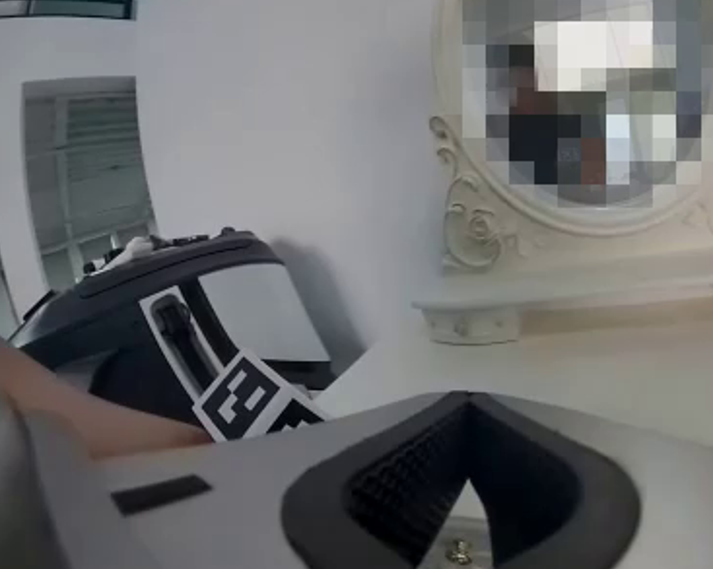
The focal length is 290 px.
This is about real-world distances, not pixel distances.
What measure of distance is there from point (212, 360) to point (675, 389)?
0.689 metres

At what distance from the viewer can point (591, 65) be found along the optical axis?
0.298 meters

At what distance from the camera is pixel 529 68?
36.7 cm

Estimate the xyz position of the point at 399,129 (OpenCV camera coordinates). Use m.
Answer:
(0.073, -0.325, 0.571)

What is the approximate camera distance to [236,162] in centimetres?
99.3

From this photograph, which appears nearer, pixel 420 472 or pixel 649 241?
pixel 420 472

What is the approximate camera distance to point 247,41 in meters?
0.784

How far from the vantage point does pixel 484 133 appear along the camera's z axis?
0.432 metres

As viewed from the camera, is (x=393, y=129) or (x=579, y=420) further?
(x=393, y=129)

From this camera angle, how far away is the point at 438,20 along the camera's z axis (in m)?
0.404

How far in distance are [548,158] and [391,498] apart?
0.529m

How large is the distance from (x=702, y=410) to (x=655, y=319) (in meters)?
0.202

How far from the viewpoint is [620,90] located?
0.925 ft

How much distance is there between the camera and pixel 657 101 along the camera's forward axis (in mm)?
246

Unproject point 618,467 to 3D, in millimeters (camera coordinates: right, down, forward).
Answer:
(55, 46, 45)

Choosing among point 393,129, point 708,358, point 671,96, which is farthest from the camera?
point 393,129

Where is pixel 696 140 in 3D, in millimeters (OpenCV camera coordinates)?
(502, -223, 214)

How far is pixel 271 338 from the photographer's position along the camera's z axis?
25.61 inches

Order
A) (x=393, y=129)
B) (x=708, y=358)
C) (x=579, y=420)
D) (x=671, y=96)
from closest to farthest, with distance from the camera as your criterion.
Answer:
(x=579, y=420), (x=708, y=358), (x=671, y=96), (x=393, y=129)

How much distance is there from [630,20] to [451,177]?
441mm

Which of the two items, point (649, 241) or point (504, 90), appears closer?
point (649, 241)

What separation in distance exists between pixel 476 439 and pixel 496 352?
1.269 ft

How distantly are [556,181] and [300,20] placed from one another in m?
0.760
